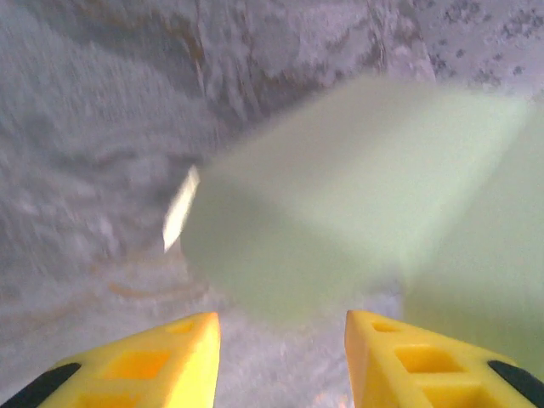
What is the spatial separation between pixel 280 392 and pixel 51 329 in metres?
0.138

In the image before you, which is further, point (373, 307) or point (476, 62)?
point (476, 62)

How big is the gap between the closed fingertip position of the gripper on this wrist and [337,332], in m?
0.179

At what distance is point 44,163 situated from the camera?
0.144 meters

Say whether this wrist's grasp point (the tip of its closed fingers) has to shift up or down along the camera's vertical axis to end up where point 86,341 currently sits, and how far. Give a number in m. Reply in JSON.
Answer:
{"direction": "down", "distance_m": 0.025}

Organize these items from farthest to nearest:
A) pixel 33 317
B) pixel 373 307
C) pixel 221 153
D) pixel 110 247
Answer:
1. pixel 373 307
2. pixel 221 153
3. pixel 110 247
4. pixel 33 317

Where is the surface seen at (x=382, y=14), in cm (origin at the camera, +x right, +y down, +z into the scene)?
(12.6, -22.4, 38.9)

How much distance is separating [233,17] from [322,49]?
0.318ft

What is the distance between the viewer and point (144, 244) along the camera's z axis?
0.168m

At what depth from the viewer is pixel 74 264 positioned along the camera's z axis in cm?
14.6

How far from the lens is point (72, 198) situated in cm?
14.9

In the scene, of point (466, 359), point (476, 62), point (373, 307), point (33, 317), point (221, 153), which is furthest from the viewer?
point (476, 62)

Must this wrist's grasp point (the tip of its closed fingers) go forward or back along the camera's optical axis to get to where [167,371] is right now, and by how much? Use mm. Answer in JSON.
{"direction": "back", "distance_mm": 32}

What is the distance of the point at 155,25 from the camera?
0.189 meters

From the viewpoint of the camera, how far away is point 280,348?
216mm

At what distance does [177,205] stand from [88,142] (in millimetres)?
52

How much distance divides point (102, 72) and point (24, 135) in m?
0.049

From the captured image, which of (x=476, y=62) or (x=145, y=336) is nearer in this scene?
(x=145, y=336)

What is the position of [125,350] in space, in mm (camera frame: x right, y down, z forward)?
(-32, 31, 70)

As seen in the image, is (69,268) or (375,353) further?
(69,268)

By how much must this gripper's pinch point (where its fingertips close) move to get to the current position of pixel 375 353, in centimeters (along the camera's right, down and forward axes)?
(1.9, -0.5, -2.7)

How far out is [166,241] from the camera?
17.6 cm

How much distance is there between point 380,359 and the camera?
0.064m

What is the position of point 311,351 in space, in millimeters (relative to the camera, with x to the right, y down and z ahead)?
(25, 103, 234)

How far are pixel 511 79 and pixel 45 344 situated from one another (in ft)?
2.066

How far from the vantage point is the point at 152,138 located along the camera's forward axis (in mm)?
179

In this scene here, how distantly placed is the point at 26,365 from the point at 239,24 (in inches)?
8.98
